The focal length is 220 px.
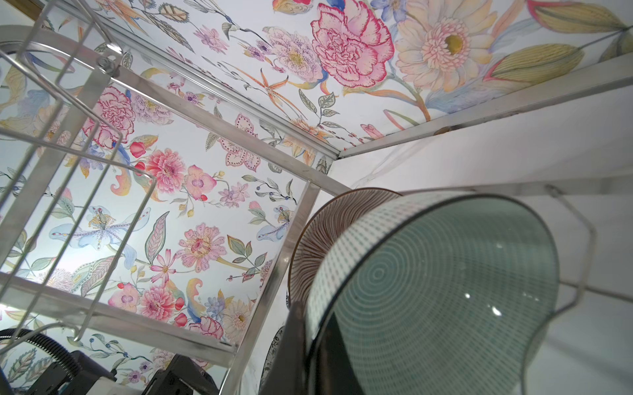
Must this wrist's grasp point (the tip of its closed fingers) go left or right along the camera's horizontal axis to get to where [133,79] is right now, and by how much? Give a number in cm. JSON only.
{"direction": "left", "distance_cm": 12.7}

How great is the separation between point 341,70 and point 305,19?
0.10 m

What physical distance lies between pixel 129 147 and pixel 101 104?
137 millimetres

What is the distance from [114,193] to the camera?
676 mm

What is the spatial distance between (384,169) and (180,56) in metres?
0.66

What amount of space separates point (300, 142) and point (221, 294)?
0.56 meters

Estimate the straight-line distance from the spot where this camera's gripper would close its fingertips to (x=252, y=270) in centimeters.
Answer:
74.2

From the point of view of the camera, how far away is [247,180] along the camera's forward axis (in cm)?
75.9

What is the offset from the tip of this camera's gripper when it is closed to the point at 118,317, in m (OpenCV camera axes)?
(-0.139, 0.041, 0.069)

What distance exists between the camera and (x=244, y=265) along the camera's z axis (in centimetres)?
76.8

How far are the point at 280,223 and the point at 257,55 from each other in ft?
1.64

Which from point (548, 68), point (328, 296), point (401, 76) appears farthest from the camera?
point (401, 76)

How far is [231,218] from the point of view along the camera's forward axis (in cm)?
75.3

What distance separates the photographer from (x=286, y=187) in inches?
31.04

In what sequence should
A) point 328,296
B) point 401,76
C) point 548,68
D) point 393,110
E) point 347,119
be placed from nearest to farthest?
1. point 328,296
2. point 548,68
3. point 401,76
4. point 393,110
5. point 347,119

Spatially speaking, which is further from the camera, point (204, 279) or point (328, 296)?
point (204, 279)

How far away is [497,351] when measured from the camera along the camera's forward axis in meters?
0.11

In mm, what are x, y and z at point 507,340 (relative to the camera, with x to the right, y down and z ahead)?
(96, 70, 106)

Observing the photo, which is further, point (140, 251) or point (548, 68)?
point (140, 251)

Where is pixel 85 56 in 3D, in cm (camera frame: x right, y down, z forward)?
(-14.8, -8.1, 14.7)

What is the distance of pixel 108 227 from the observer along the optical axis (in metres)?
0.68

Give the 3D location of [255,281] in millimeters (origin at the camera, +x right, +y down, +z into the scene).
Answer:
(-186, 312, 778)

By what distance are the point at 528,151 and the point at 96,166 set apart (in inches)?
37.37

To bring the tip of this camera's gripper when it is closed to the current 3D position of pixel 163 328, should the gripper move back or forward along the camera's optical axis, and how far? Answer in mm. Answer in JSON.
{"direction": "forward", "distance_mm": 77}

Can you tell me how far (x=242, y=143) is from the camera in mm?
178

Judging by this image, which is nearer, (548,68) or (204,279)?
(548,68)

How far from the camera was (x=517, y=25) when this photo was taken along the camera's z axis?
19.6 centimetres
